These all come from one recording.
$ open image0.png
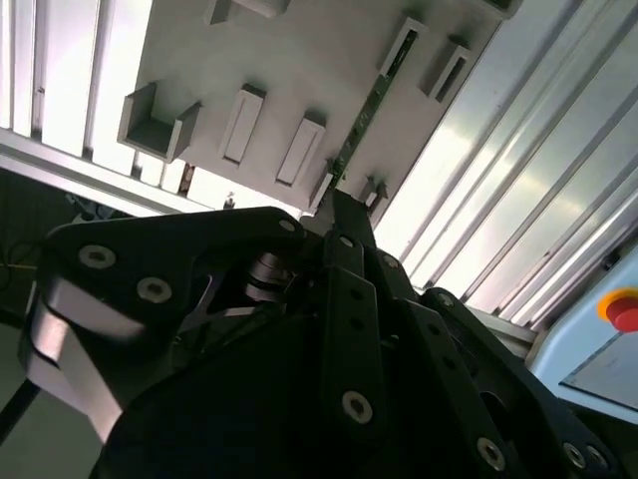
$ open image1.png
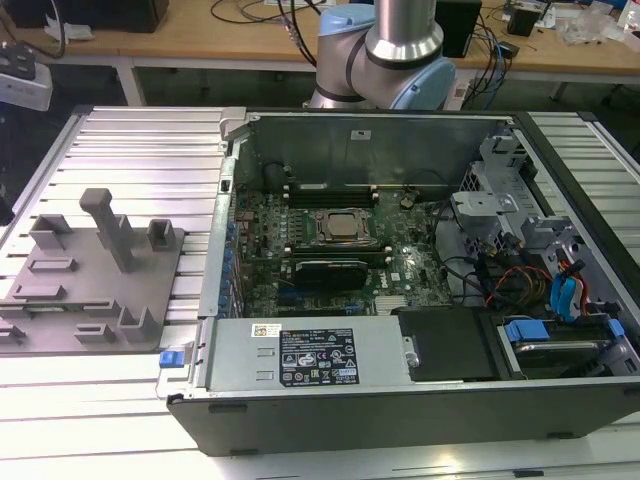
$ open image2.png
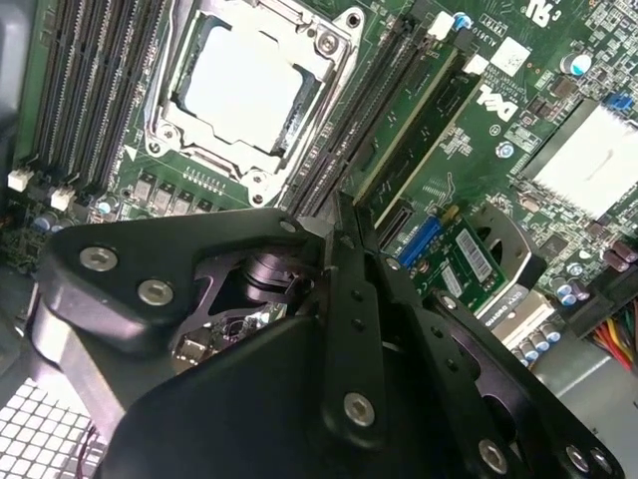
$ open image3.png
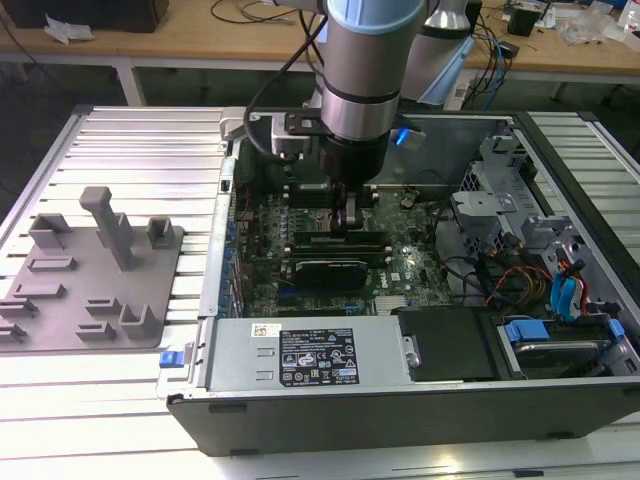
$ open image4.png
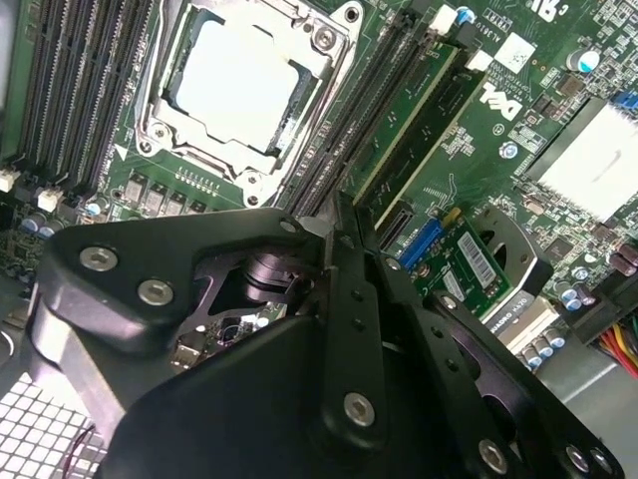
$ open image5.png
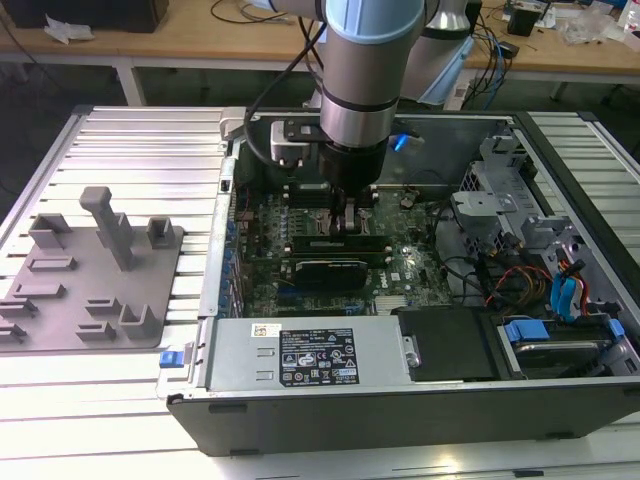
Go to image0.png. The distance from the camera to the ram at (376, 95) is 272 millimeters.
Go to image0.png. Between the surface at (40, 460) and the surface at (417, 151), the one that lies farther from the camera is the surface at (40, 460).
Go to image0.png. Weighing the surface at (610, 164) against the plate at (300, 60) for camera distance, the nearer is the plate at (300, 60).
